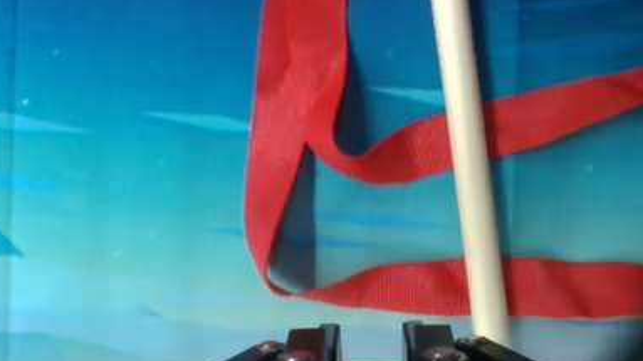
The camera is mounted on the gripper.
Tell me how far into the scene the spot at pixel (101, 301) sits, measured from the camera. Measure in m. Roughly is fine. 0.33
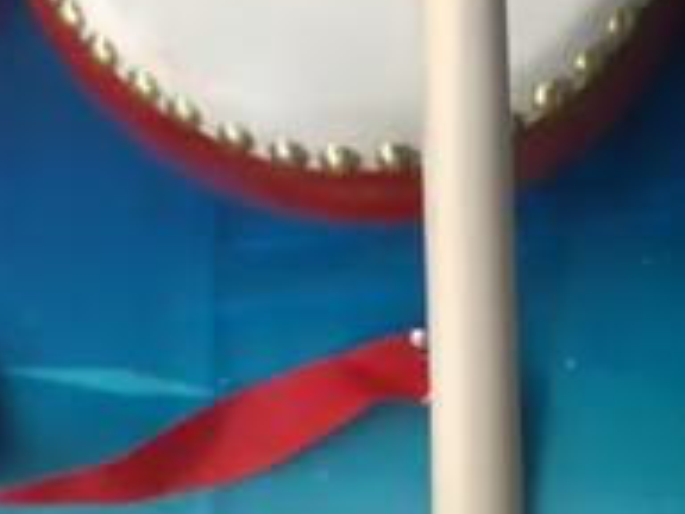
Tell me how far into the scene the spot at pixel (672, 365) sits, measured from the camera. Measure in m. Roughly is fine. 0.47
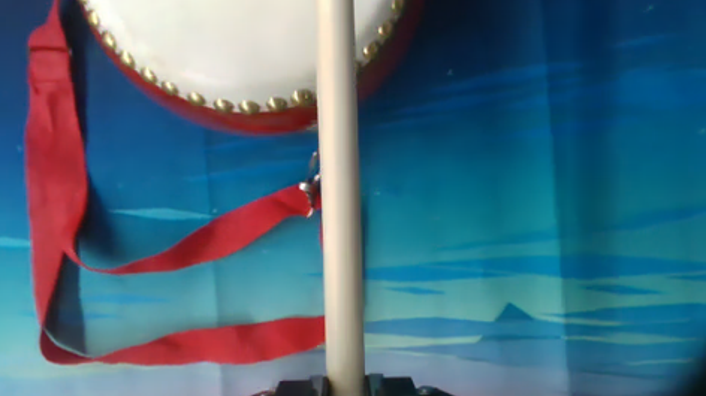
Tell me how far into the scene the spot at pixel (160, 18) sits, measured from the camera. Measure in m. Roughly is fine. 0.30
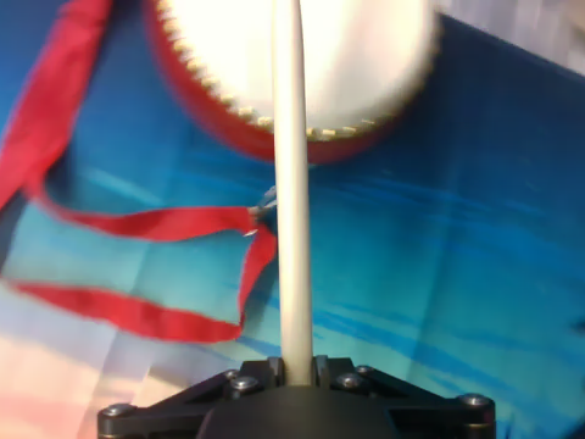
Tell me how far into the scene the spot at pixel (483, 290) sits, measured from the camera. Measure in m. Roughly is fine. 0.45
